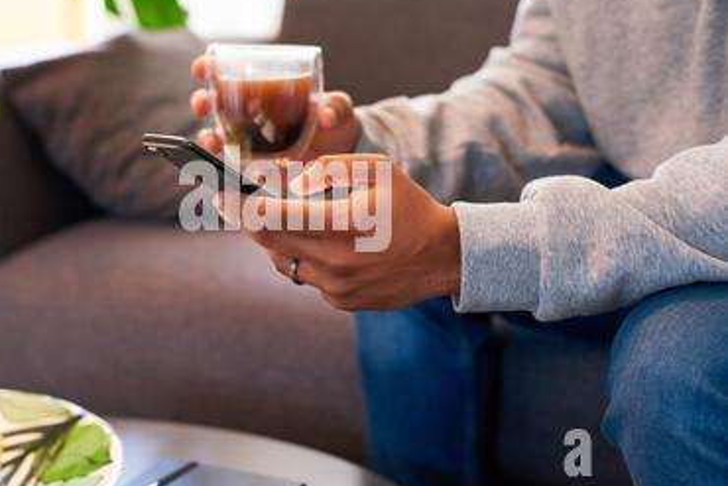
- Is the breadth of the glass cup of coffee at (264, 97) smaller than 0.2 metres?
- Yes.
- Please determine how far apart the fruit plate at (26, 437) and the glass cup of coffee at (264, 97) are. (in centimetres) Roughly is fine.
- 36 centimetres.
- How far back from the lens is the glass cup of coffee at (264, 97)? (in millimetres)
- 1453 millimetres.
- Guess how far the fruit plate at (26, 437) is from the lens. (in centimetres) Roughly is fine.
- 145 centimetres.
